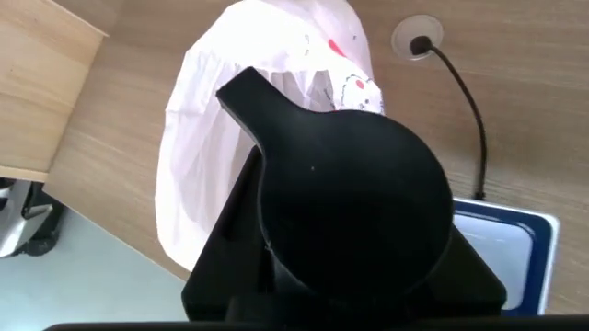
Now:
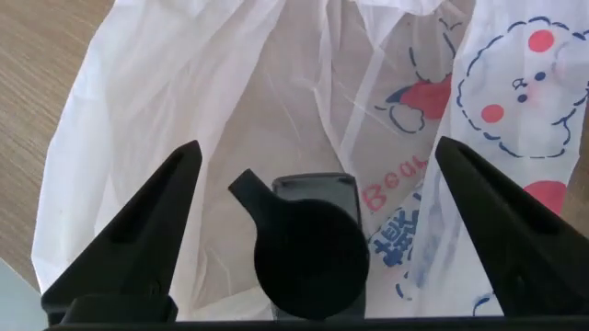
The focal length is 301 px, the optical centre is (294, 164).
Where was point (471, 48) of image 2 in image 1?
[338, 91]
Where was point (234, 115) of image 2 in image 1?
[236, 156]
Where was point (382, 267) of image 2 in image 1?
hidden
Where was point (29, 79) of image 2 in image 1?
[137, 163]
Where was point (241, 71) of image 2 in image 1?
[235, 131]
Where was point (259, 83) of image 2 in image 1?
[246, 134]
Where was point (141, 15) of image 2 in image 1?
[179, 124]
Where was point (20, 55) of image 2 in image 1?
[130, 151]
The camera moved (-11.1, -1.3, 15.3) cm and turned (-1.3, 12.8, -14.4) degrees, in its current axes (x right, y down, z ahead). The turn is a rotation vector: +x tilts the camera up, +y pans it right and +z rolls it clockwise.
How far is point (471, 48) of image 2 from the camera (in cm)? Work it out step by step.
In image 1: (338, 91)
Lens distortion: small
Corrected for the turn = (338, 91) rotated by (1.3, -12.8, 14.4) degrees = (289, 90)
Parallax in x = 289 - 471 = -182 px
Pixels from centre = 289 - 294 = -5 px
Depth = (focal length * move right - pixels from centre * move ahead) / parallax = (301 * (-11.1) - (-5) * 15.3) / (-182) = (-3341.1 - (-76.5)) / (-182) = -3264.6 / (-182) = 17.9 cm
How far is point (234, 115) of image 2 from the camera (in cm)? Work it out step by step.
In image 1: (236, 156)
Lens distortion: small
Corrected for the turn = (236, 156) rotated by (1.3, -12.8, 14.4) degrees = (168, 124)
Parallax in x = 168 - 234 = -66 px
Pixels from centre = 168 - 294 = -126 px
Depth = (focal length * move right - pixels from centre * move ahead) / parallax = (301 * (-11.1) - (-126) * 15.3) / (-66) = (-3341.1 - (-1927.8)) / (-66) = -1413.3 / (-66) = 21.4 cm
